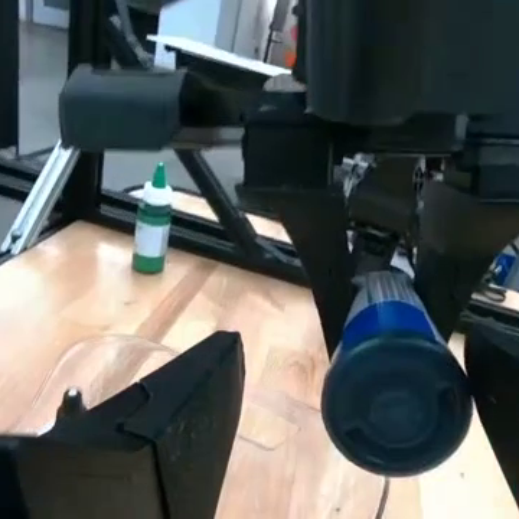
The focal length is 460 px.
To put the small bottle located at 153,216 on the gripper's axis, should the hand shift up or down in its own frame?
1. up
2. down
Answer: 2
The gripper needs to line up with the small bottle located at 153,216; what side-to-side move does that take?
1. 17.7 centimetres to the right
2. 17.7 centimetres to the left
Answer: 2
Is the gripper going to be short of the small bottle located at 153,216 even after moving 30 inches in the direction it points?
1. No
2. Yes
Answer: 1
